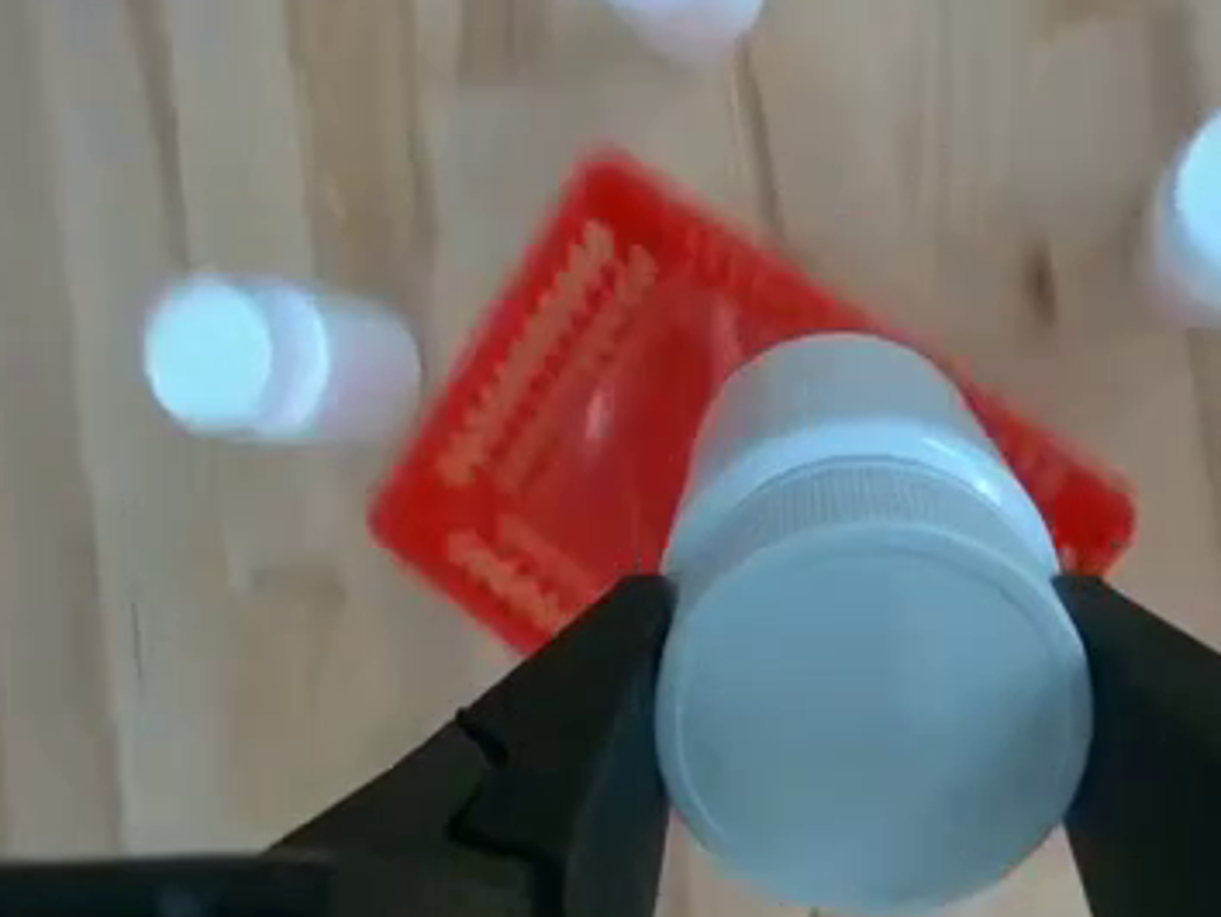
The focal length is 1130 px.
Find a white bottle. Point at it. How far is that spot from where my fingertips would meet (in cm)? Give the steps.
Where the fingertips would meet: at (883, 634), depth ≈ 10.9 cm
White bottle: at (277, 360), depth ≈ 27.3 cm
Ahead = object depth − fingertip depth = 27.3 − 10.9 = 16.4 cm
Right of the fingertips ≈ -13.2 cm
Down from the fingertips ≈ -3.9 cm
Total distance = √(ahead² + right² + down²) = √(16.4² + (-13.2)² + (-3.9)²) = 21.4 cm
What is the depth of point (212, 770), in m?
0.351
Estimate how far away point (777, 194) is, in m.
0.314
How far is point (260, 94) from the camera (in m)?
0.349
